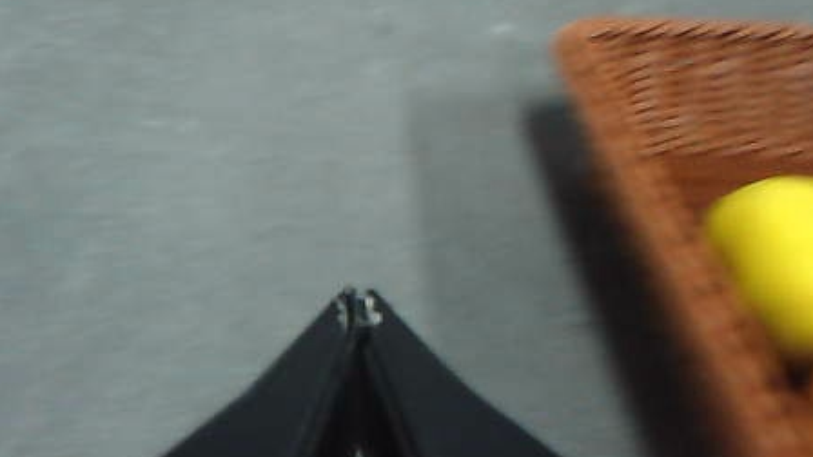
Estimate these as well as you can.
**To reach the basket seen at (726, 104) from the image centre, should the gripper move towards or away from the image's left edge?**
Away from

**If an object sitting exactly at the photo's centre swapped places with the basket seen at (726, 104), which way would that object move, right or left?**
Right

